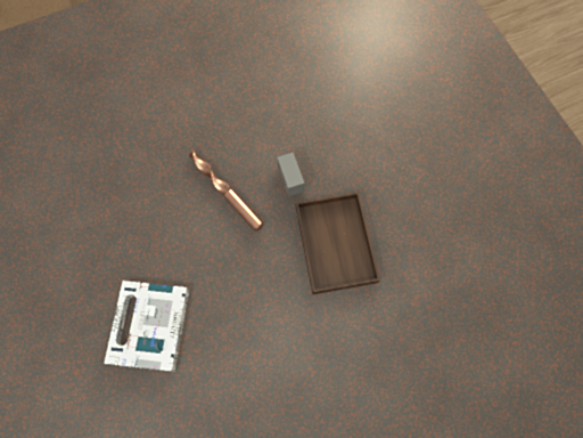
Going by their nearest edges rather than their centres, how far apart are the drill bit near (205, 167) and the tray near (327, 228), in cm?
3.6
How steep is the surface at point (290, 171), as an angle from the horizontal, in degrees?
1
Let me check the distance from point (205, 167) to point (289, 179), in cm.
9.5
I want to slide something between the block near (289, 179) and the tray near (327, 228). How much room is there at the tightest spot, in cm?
1.3
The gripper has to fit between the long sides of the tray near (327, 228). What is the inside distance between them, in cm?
6.3
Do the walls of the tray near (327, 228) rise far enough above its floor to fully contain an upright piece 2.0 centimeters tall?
no
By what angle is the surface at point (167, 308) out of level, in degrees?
0
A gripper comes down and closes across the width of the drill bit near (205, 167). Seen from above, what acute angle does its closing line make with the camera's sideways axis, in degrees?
40
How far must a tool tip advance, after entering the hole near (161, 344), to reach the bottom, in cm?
0.4
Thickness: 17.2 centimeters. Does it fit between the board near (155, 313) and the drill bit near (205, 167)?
no
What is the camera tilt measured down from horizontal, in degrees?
71
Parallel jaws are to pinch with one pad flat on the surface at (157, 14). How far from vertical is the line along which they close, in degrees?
0
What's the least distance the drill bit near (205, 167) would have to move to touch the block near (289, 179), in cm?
4.0
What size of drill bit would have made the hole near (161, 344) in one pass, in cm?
1.2
